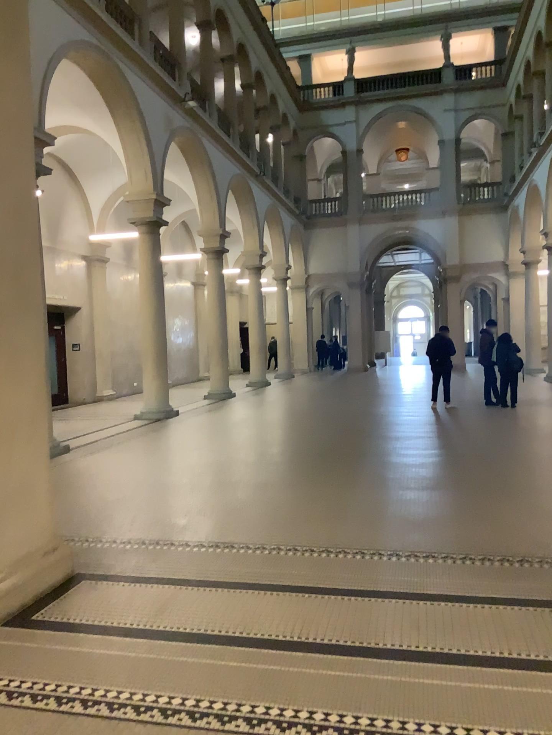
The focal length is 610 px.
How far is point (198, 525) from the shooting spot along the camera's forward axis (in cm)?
490

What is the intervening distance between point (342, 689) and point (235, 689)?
18.5 inches

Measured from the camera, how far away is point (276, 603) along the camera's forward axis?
11.8 ft

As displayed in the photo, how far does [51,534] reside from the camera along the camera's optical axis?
4.18 metres

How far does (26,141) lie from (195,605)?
3154mm

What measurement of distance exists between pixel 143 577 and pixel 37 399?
4.48 feet

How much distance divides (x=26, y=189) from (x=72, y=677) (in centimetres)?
292

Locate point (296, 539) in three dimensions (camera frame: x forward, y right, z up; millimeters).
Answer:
(4574, 160, -1355)

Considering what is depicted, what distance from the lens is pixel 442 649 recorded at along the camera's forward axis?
9.81 feet

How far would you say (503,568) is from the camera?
3.95 m

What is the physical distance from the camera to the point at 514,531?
4.50 metres

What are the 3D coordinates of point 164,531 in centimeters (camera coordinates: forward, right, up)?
(481, -88, -136)

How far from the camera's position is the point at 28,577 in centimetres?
373

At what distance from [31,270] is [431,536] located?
338 centimetres

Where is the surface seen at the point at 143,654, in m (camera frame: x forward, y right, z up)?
(3.02, -0.65, -1.47)

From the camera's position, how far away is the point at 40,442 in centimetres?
402

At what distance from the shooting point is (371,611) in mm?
3430
